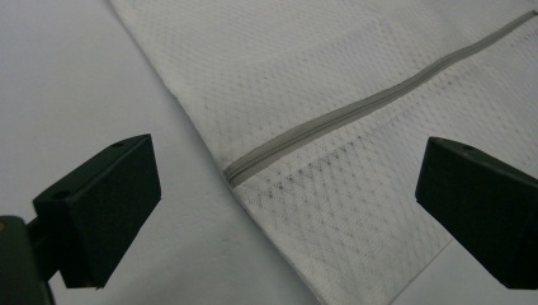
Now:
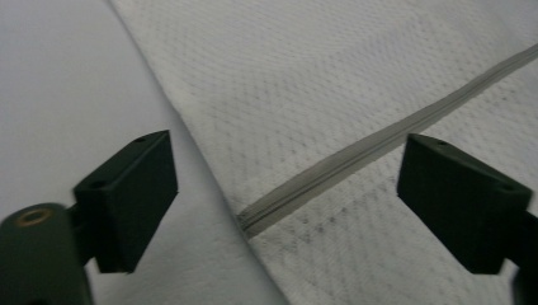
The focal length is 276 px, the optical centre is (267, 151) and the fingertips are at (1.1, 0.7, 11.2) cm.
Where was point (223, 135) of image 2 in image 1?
[212, 112]
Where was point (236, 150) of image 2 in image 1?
[223, 123]
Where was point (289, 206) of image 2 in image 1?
[265, 161]
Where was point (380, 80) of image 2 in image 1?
[344, 70]
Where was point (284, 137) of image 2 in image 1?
[262, 112]
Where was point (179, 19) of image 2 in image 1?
[176, 27]
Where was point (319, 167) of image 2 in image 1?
[290, 133]
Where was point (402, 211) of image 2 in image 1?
[358, 166]
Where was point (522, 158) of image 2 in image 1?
[462, 127]
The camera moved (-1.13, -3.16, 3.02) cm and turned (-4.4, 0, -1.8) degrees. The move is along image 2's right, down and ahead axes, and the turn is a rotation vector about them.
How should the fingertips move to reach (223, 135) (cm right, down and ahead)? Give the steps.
In image 1: (212, 112)
Lens distortion: small
With the camera's turn undone = (212, 112) rotated by (4.4, 0, 1.8) degrees = (213, 88)
Shift in y = 88 - 135 = -47 px
Pixels from centre = 88 - 151 = -63 px
Depth = (focal length * move down - pixels from centre * move ahead) / shift = (276 * (-3.16) - (-63) * 3.02) / (-47) = (-872.16 - (-190.26)) / (-47) = -681.9 / (-47) = 14.5 cm
Right of the camera = (x - centre x) * depth / focal length = (223 - 267) * 14.5 / 276 = -2.3 cm
Down from the camera = (y - centre y) * depth / focal length = (135 - 151) * 14.5 / 276 = -0.8 cm
Offset = (right, down, depth) - fingertips = (-2.3, -0.8, 14.5) - (1.1, 0.7, 11.2) = (-3.4, -1.5, 3.3) cm
Between the fingers? no
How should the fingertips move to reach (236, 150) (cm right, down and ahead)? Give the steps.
In image 1: (223, 123)
Lens distortion: small
With the camera's turn undone = (223, 123) rotated by (4.4, 0, 1.8) degrees = (224, 100)
Shift in y = 100 - 150 = -50 px
Pixels from centre = 100 - 151 = -51 px
Depth = (focal length * move down - pixels from centre * move ahead) / shift = (276 * (-3.16) - (-51) * 3.02) / (-50) = (-872.16 - (-154.02)) / (-50) = -718.14 / (-50) = 14.4 cm
Right of the camera = (x - centre x) * depth / focal length = (236 - 267) * 14.4 / 276 = -1.6 cm
Down from the camera = (y - centre y) * depth / focal length = (150 - 151) * 14.4 / 276 = -0.1 cm
Offset = (right, down, depth) - fingertips = (-1.6, -0.1, 14.4) - (1.1, 0.7, 11.2) = (-2.7, -0.8, 3.2) cm
Between the fingers? no
